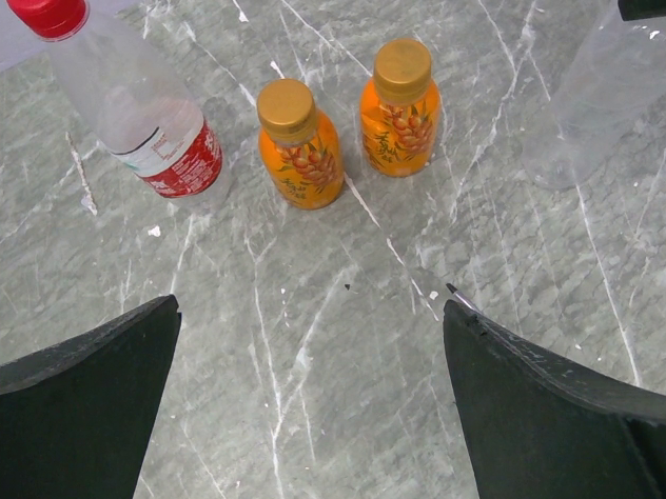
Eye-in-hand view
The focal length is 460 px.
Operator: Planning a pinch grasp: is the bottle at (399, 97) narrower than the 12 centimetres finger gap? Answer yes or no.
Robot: yes
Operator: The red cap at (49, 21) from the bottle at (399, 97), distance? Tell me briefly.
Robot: Around 21.1 centimetres.
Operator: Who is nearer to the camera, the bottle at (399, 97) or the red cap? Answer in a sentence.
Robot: The closer one is the red cap.
